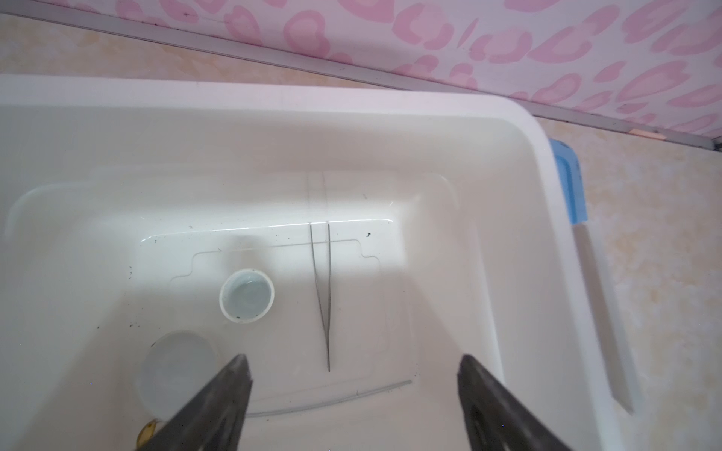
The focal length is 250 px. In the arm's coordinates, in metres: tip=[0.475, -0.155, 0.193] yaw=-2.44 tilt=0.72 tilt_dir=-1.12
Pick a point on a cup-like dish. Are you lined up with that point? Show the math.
Cup-like dish: pixel (246, 295)
Going straight down, the gripper lands at: (313, 317)
Gap right in the picture ≈ -0.064 m
Gap up in the picture ≈ 0.022 m
Picture right, in the arm's axes = (cos(yaw), sin(yaw)) = (cos(-2.44), sin(-2.44)) = (-0.764, -0.645)
Picture up, in the arm's axes = (-sin(yaw), cos(yaw)) = (0.645, -0.764)
Move = gap right × picture right + gap up × picture up = -0.064 × (-0.764, -0.645) + 0.022 × (0.645, -0.764) = (0.063, 0.024) m
Target = tip + move = (0.475, -0.155) + (0.063, 0.024) = (0.538, -0.131) m
Distance to move = √(0.063² + 0.024²) = 0.067 m
Lined up (within 0.02 m)? 0.067 ≥ 0.02, so no
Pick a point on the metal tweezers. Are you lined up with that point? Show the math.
Metal tweezers: pixel (329, 298)
Going straight down, the gripper lands at: (313, 317)
Gap right in the picture ≈ 0.016 m
Gap up in the picture ≈ 0.018 m
Picture right, in the arm's axes = (cos(yaw), sin(yaw)) = (cos(-2.44), sin(-2.44)) = (-0.764, -0.645)
Picture up, in the arm's axes = (-sin(yaw), cos(yaw)) = (0.645, -0.764)
Move = gap right × picture right + gap up × picture up = 0.016 × (-0.764, -0.645) + 0.018 × (0.645, -0.764) = (-0.001, -0.024) m
Target = tip + move = (0.475, -0.155) + (-0.001, -0.024) = (0.474, -0.179) m
Distance to move = √((-0.001)² + (-0.024)²) = 0.024 m
Lined up (within 0.02 m)? 0.024 ≥ 0.02, so no
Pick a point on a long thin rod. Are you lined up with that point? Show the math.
Long thin rod: pixel (330, 402)
Going straight down, the gripper lands at: (313, 317)
Gap right in the picture ≈ 0.020 m
Gap up in the picture ≈ -0.077 m
Picture right, in the arm's axes = (cos(yaw), sin(yaw)) = (cos(-2.44), sin(-2.44)) = (-0.764, -0.645)
Picture up, in the arm's axes = (-sin(yaw), cos(yaw)) = (0.645, -0.764)
Move = gap right × picture right + gap up × picture up = 0.020 × (-0.764, -0.645) + (-0.077) × (0.645, -0.764) = (-0.065, 0.046) m
Target = tip + move = (0.475, -0.155) + (-0.065, 0.046) = (0.410, -0.109) m
Distance to move = √((-0.065)² + 0.046²) = 0.080 m
Lined up (within 0.02 m)? 0.080 ≥ 0.02, so no
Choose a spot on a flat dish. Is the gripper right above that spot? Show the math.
Flat dish: pixel (176, 363)
Going straight down, the gripper lands at: (313, 317)
Gap right in the picture ≈ -0.116 m
Gap up in the picture ≈ -0.030 m
Picture right, in the arm's axes = (cos(yaw), sin(yaw)) = (cos(-2.44), sin(-2.44)) = (-0.764, -0.645)
Picture up, in the arm's axes = (-sin(yaw), cos(yaw)) = (0.645, -0.764)
Move = gap right × picture right + gap up × picture up = -0.116 × (-0.764, -0.645) + (-0.030) × (0.645, -0.764) = (0.069, 0.098) m
Target = tip + move = (0.475, -0.155) + (0.069, 0.098) = (0.544, -0.057) m
Distance to move = √(0.069² + 0.098²) = 0.120 m
Lined up (within 0.02 m)? 0.120 ≥ 0.02, so no
